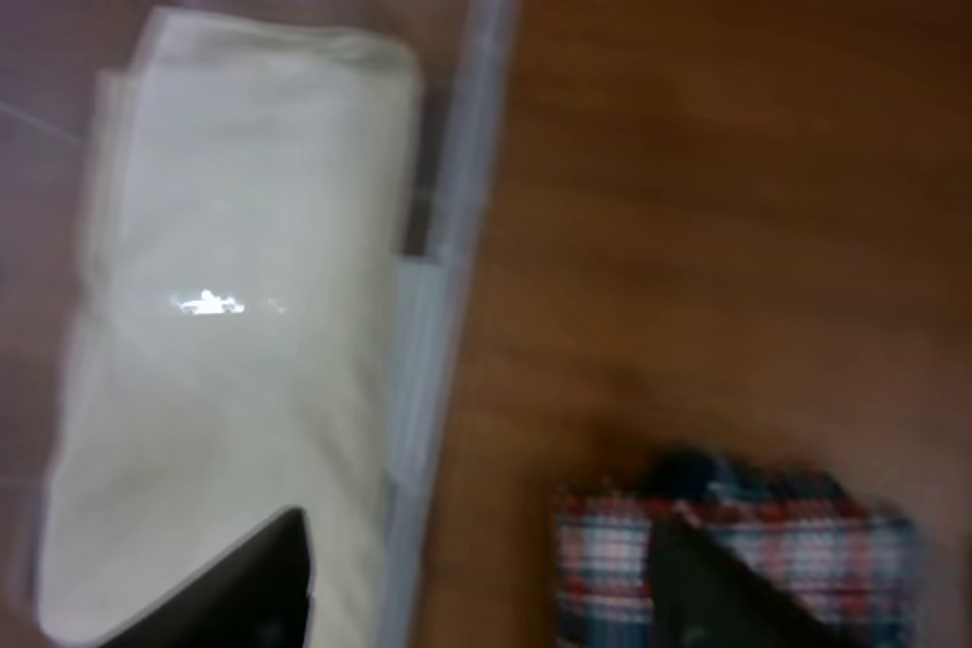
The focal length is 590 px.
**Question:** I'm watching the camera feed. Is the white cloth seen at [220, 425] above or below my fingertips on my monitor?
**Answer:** above

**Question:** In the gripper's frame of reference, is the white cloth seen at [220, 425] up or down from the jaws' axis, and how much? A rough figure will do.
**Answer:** down by 10 centimeters

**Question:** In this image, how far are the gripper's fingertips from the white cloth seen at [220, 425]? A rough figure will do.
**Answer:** about 24 centimeters

